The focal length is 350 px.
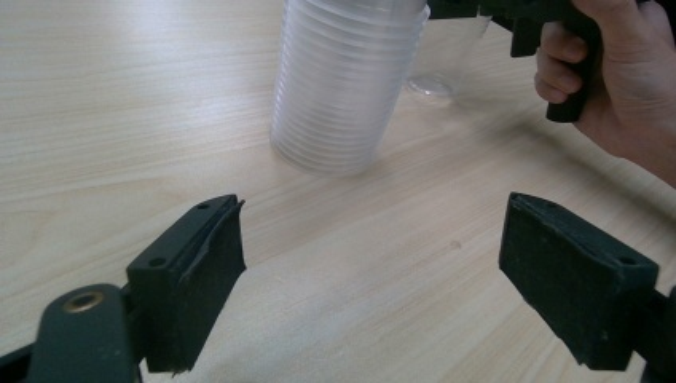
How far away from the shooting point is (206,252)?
7.5 centimetres

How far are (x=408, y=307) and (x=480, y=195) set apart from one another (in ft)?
0.35

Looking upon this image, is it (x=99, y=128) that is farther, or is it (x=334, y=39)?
(x=99, y=128)

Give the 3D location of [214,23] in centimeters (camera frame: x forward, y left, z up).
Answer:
(31.2, 11.2, 15.3)

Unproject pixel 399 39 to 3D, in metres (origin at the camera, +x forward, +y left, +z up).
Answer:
(0.157, -0.028, 0.069)

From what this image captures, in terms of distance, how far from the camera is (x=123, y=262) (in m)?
0.14

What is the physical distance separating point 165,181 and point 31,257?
0.06 metres

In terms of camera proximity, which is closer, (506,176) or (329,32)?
(329,32)

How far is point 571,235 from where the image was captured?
7.4cm

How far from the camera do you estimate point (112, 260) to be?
0.14 m

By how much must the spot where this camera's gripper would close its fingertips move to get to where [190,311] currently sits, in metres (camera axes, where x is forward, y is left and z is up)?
(-0.044, 0.040, -0.017)

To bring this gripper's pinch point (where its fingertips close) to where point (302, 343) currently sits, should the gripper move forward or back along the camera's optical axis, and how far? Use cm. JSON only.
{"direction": "forward", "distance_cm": 2.5}

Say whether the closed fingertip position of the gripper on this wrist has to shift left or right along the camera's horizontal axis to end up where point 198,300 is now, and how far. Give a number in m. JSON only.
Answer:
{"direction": "left", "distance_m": 0.039}

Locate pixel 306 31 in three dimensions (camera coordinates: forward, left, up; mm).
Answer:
(154, 14, 72)

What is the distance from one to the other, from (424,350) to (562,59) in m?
0.23

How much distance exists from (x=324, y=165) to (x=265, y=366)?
11.0 cm

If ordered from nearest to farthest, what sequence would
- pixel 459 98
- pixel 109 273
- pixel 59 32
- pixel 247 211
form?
pixel 109 273
pixel 247 211
pixel 59 32
pixel 459 98

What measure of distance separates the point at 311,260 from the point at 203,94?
14.5cm

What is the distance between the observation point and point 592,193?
0.26 meters

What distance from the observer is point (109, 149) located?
0.18 metres

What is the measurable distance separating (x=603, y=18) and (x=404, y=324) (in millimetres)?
209

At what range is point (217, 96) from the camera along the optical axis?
0.24 meters

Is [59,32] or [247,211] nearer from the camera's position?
[247,211]

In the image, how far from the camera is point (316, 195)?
19.6 cm

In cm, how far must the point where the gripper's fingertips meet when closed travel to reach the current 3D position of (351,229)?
7.3

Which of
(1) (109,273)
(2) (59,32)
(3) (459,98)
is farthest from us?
(3) (459,98)

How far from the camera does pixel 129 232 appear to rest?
0.15 meters
